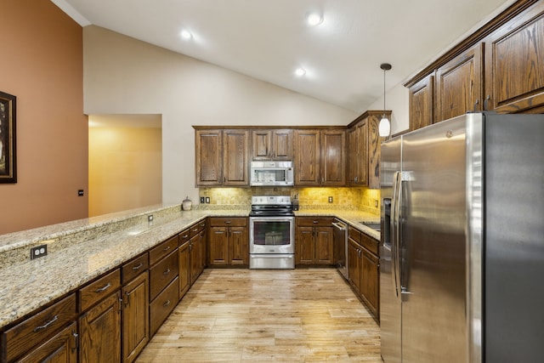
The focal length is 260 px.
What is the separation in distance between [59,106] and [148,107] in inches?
52.0

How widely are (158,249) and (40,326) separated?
4.08ft

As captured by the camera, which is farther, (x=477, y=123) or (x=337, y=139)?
(x=337, y=139)

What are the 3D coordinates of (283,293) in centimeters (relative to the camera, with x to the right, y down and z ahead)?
(15, 143, 336)

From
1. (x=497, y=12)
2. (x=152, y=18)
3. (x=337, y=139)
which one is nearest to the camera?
(x=497, y=12)

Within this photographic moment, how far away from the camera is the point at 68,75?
4.45 meters

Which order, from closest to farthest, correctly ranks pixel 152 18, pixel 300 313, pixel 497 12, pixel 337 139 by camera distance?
pixel 497 12 → pixel 300 313 → pixel 152 18 → pixel 337 139

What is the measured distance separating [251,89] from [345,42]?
2.35 meters

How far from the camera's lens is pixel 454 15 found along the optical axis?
2070 mm

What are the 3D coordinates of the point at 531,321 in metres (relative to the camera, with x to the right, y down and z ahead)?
(1.16, 0.63, 1.19)

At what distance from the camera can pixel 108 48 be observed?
4750mm

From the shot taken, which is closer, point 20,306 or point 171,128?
point 20,306

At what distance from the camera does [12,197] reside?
11.7ft

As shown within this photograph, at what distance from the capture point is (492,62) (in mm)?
1402

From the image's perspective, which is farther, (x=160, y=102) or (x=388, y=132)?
(x=160, y=102)

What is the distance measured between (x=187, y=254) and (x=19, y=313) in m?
2.24

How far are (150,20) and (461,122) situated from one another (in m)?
4.18

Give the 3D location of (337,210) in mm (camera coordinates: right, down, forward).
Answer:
(1177, 516, 4727)

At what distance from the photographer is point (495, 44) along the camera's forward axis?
138 cm

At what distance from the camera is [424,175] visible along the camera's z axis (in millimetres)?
1486

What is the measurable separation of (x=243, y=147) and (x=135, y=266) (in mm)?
2825

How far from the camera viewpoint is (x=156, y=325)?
245 cm

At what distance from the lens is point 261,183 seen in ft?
14.6
